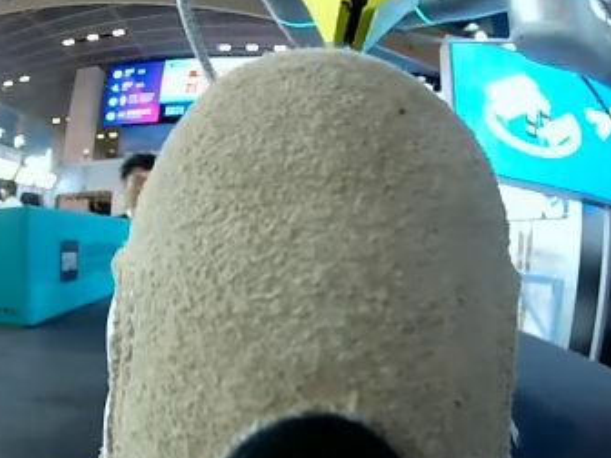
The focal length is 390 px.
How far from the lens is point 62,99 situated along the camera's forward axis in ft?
20.857

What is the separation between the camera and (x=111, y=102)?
22.530ft

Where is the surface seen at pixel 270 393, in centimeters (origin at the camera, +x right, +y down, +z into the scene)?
(-0.5, 2.2, 4.9)

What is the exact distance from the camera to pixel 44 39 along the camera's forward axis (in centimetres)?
570.0

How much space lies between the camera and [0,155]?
5.597m

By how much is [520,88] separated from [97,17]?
7.413 m

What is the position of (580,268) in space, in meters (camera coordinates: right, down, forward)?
(1.441, 0.123, 1.644)

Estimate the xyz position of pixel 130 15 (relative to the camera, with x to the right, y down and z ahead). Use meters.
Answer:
(-3.278, -4.350, 6.109)

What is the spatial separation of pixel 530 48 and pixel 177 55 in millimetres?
8365

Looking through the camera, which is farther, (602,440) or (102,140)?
(102,140)

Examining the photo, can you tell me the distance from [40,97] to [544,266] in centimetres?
857.4

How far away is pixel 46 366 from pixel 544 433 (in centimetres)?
36.2

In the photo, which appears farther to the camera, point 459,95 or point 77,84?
point 77,84

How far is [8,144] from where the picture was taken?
18.712 ft

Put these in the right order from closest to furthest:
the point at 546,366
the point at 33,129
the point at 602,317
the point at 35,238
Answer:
the point at 546,366 < the point at 35,238 < the point at 602,317 < the point at 33,129

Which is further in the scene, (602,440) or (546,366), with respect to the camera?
(546,366)

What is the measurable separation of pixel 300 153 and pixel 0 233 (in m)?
0.450

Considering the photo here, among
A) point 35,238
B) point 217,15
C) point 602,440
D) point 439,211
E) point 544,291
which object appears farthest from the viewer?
point 217,15

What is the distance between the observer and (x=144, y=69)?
7168mm

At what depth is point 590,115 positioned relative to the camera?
1.431 m

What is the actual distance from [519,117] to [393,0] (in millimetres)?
1713

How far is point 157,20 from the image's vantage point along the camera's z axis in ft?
21.144

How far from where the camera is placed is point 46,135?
20.373ft
